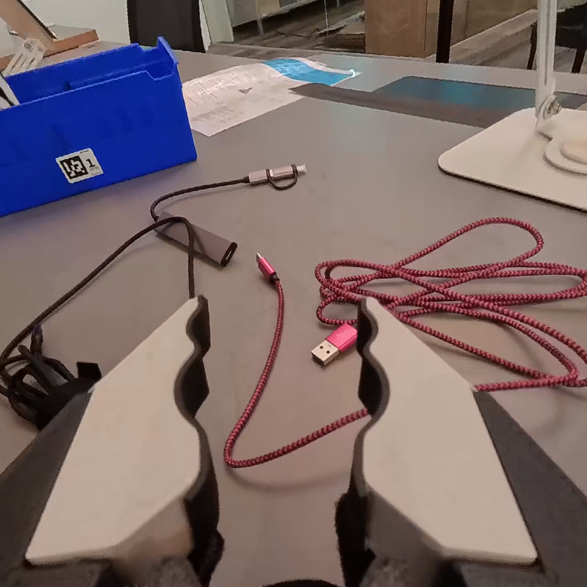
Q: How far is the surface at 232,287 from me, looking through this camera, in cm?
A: 32.0 cm
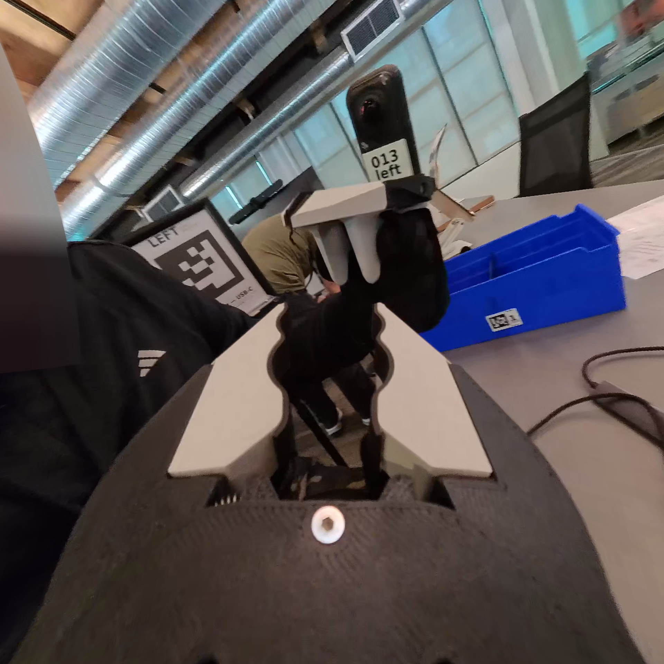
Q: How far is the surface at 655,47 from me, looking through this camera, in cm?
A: 318.8 cm
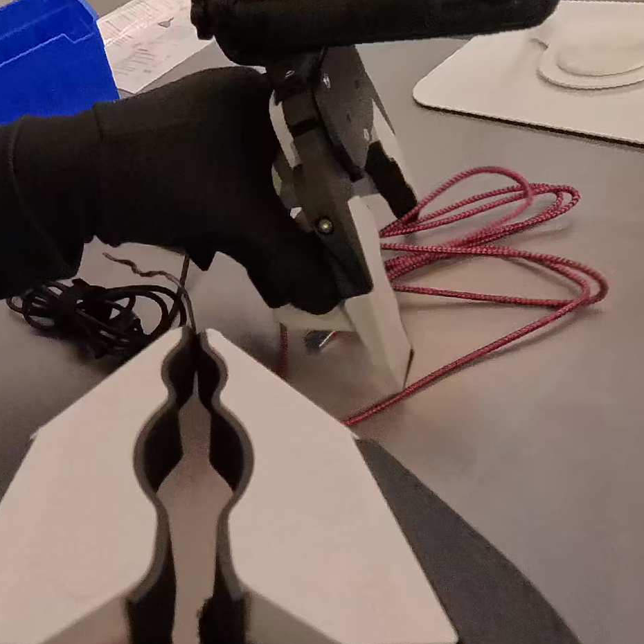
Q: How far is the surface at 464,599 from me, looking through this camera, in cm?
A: 7.1 cm
